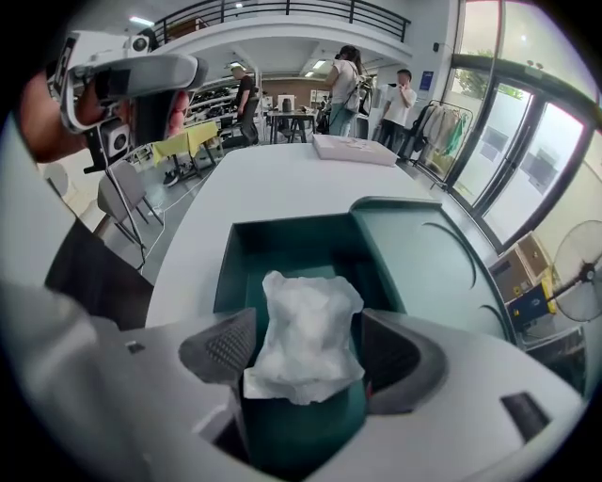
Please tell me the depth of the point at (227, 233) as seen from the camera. 8.0 inches
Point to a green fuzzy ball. I can't answer that: there isn't a green fuzzy ball in the photo.
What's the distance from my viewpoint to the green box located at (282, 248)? 6.9 inches
